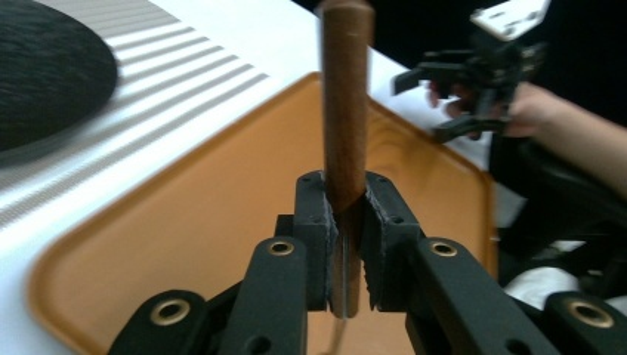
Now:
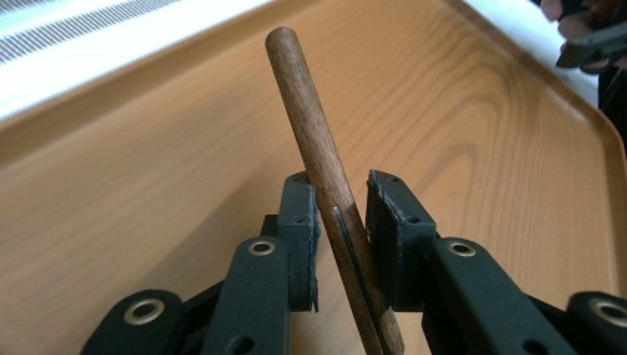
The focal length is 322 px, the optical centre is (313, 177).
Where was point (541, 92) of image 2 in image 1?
[436, 157]
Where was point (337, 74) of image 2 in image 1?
[272, 166]
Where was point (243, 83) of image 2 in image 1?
[207, 181]
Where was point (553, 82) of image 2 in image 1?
[444, 149]
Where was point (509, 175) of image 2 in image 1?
hidden
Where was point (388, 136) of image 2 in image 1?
hidden
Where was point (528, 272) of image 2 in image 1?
hidden
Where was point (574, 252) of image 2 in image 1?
hidden
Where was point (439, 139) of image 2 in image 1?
hidden
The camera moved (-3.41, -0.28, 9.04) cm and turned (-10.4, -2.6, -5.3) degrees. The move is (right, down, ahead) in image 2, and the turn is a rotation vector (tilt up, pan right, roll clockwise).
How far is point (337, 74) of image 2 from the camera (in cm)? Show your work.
In image 1: (272, 166)
Lens distortion: small
With the camera's turn undone = (272, 166) rotated by (10.4, 2.6, 5.3) degrees = (290, 104)
Parallax in x = 290 - 337 = -47 px
Pixels from centre = 290 - 313 = -23 px
Depth = (focal length * move right - pixels from centre * move ahead) / parallax = (322 * (-3.41) - (-23) * 9.04) / (-47) = (-1098.02 - (-207.92)) / (-47) = -890.1 / (-47) = 18.9 cm
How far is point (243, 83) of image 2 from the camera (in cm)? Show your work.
In image 1: (207, 181)
Lens distortion: small
With the camera's turn undone = (207, 181) rotated by (10.4, 2.6, 5.3) degrees = (224, 113)
Parallax in y = 113 - 83 = 30 px
Pixels from centre = 113 - 177 = -64 px
Depth = (focal length * move down - pixels from centre * move ahead) / parallax = (322 * (-0.28) - (-64) * 9.04) / 30 = (-90.16 - (-578.56)) / 30 = 488.4 / 30 = 16.3 cm
